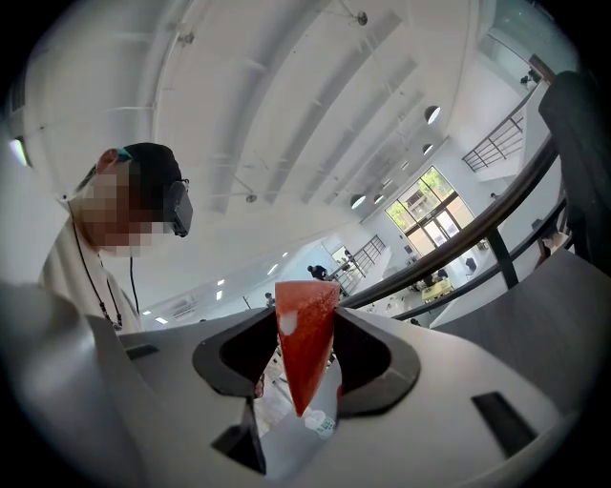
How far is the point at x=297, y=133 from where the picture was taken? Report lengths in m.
About 2.31 m
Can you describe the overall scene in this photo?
A gripper holds up a red, pointed object in a bright, white-walled building with a high ceiling. A person wearing a cap stands on the left, and a dark railing curves along the right. Large windows and a lower floor area can be seen in the background.
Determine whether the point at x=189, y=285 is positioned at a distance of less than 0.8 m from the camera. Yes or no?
No
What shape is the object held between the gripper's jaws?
A wedge tapering to a point
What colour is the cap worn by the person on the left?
The person's cap is black.
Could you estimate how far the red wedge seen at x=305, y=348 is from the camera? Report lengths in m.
About 0.08 m
